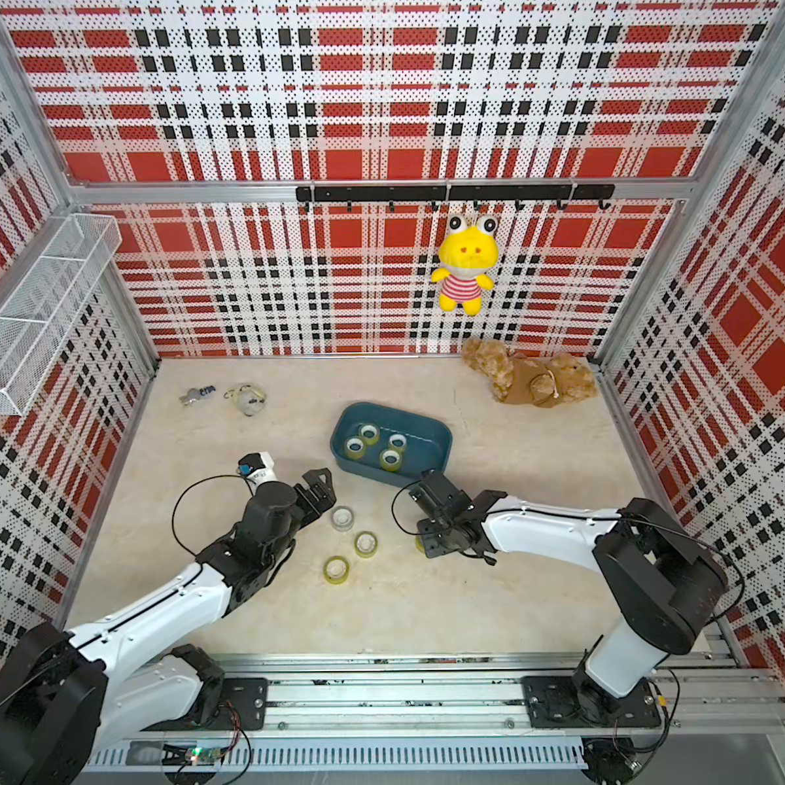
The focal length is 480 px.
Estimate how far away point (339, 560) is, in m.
0.89
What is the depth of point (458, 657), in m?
0.81
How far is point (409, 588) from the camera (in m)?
0.87
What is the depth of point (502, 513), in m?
0.62
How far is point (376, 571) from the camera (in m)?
0.90
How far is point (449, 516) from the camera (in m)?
0.72
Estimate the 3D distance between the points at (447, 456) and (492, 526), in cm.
35.4
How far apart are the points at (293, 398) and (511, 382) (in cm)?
51.4
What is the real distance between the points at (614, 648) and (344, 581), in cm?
44.9
